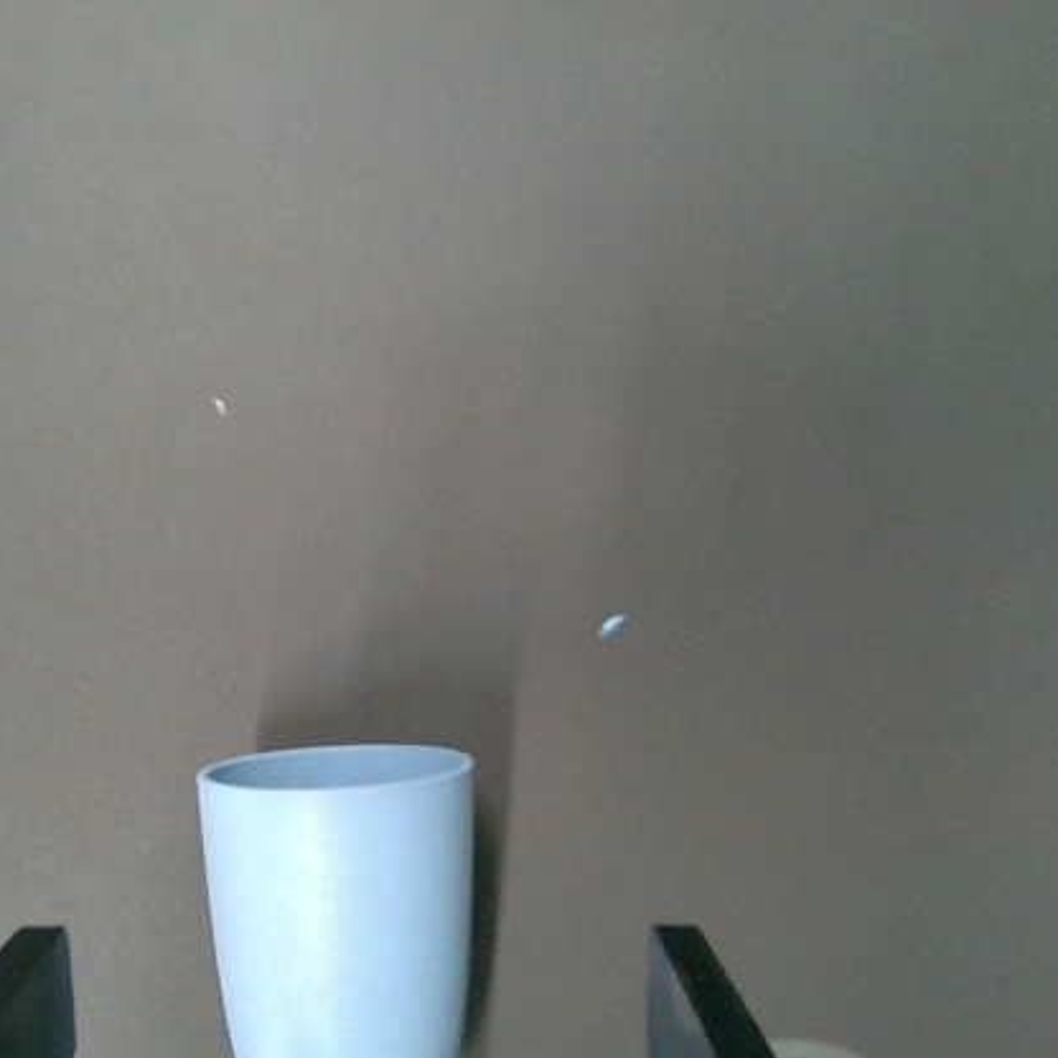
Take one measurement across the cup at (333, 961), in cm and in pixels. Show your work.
Actual span ≈ 6.9 cm
Edge pixels: (217, 961), (466, 961)
Span in pixels = 466 - 217 = 249 px
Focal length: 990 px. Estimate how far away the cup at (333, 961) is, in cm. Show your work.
Distance from the camera = focal length * actual span / span in pixels = 990 * 6.9 / 249 = 27.4 cm
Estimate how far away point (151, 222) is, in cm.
33.4
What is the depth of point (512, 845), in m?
0.317
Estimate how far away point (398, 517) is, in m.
0.327
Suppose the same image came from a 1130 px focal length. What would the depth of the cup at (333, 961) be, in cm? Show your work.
Distance from the camera = focal length * actual span / span in pixels = 1130 * 6.9 / 249 = 31.3 cm
